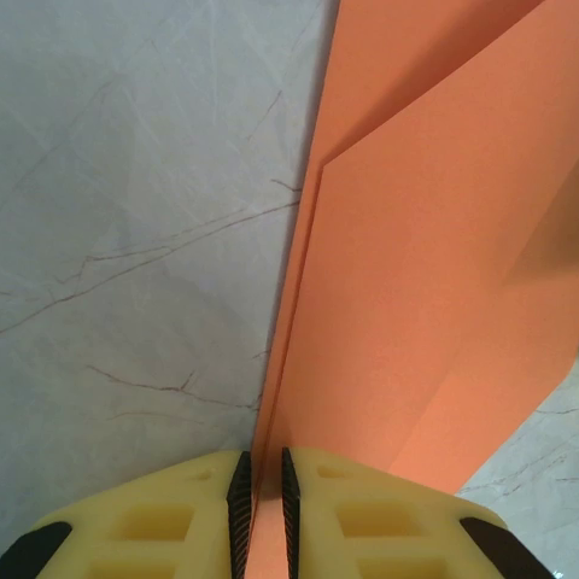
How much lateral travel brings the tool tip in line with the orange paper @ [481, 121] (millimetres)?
It comes to 43 millimetres to the right.
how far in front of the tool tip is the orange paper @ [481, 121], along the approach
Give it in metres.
About 0.03 metres.
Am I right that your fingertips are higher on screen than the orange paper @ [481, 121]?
No.
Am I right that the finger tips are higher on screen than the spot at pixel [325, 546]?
Yes.
